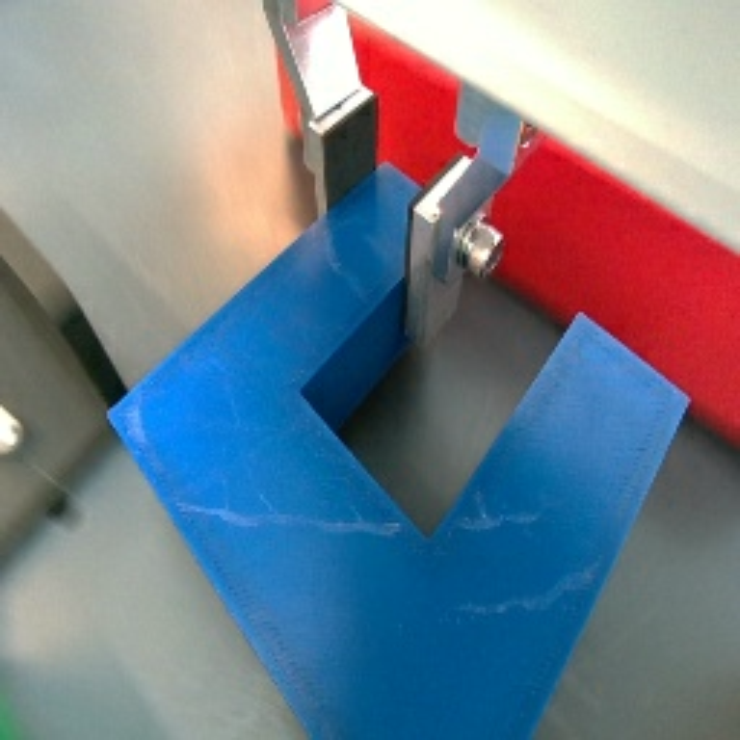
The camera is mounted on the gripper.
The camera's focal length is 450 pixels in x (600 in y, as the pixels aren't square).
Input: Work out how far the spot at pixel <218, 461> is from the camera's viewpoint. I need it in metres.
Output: 0.101 m
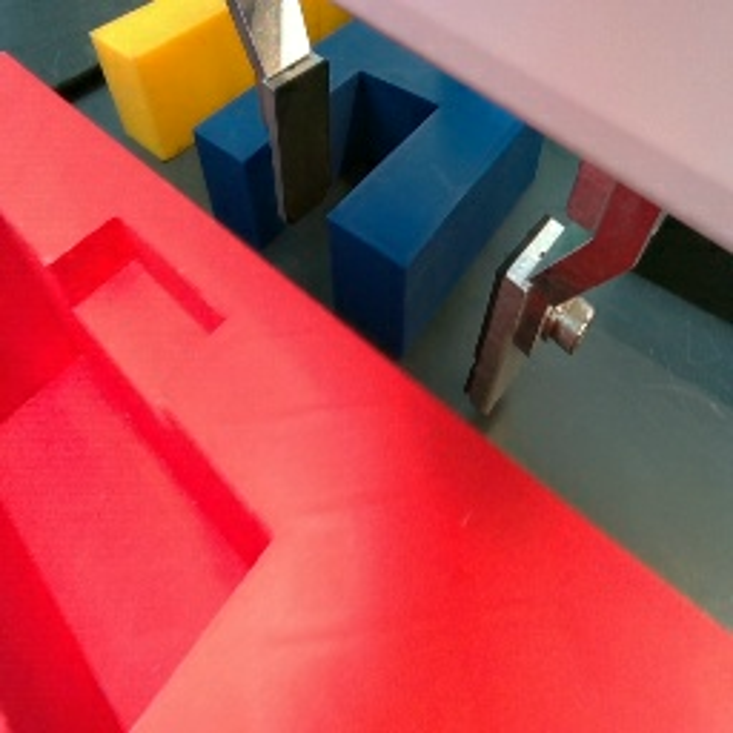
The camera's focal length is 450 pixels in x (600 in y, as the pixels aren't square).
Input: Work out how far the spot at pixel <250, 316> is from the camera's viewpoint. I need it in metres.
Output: 0.086 m
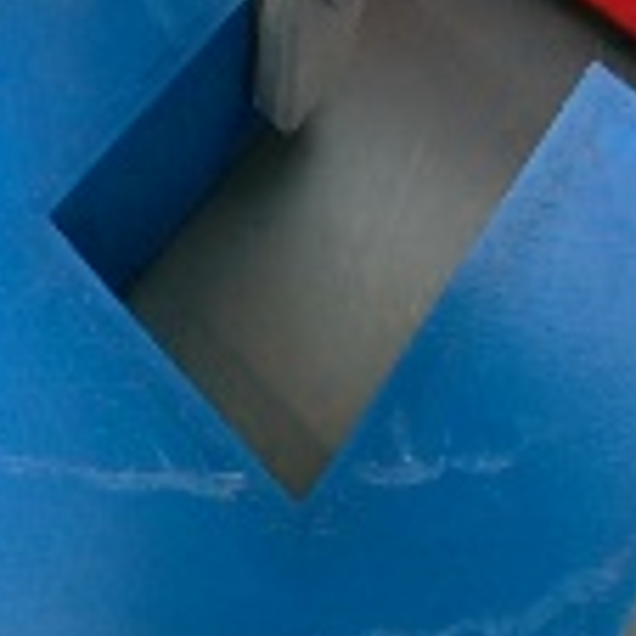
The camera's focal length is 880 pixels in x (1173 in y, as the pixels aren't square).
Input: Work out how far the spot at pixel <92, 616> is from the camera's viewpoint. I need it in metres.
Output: 0.090 m
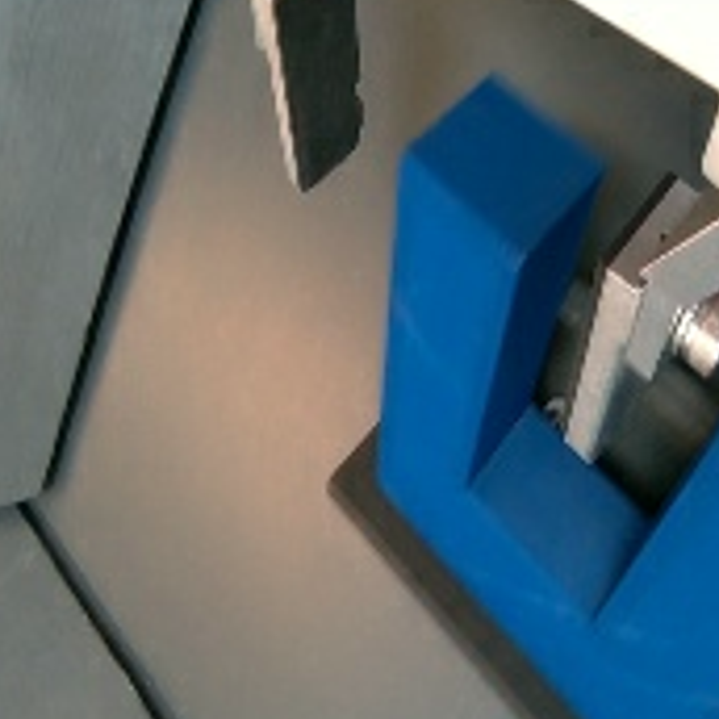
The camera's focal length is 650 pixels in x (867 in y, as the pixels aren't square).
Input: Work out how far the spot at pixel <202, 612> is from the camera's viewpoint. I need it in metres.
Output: 0.292 m
